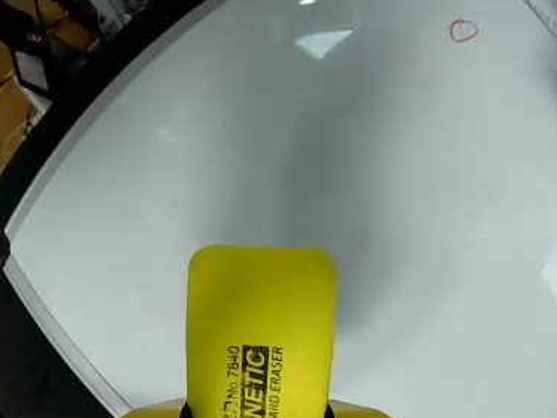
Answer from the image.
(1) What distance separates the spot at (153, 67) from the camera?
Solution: Estimated at 199 millimeters.
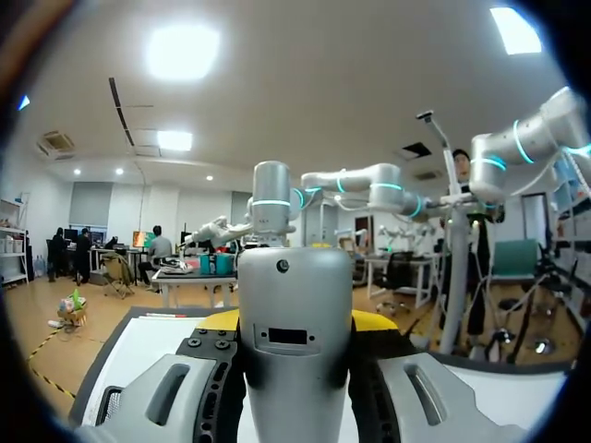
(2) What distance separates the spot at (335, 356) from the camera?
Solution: Estimated at 67 millimeters.
